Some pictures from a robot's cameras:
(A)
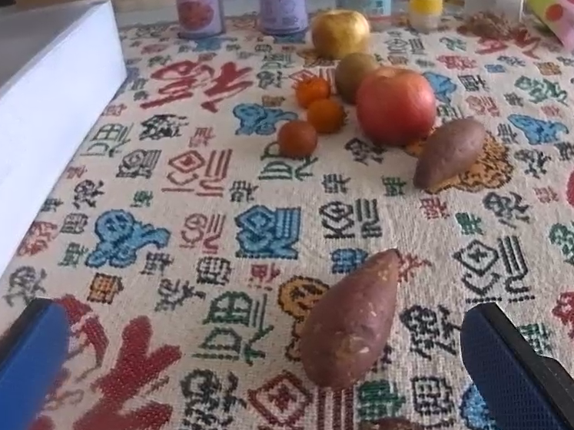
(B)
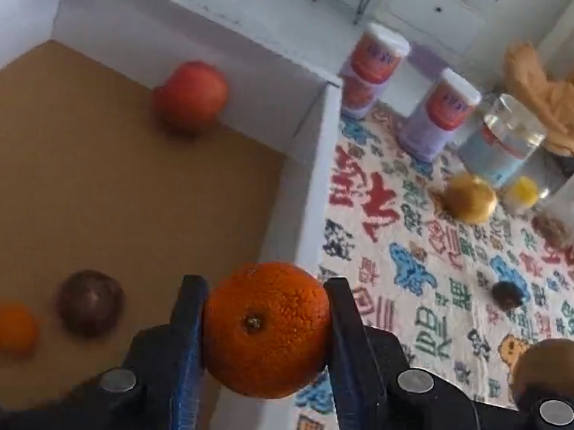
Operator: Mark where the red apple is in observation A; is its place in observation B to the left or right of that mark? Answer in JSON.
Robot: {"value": "left"}
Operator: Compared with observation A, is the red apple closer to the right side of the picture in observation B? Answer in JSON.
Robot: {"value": "no"}
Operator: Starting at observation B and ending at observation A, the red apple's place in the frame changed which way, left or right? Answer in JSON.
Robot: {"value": "right"}
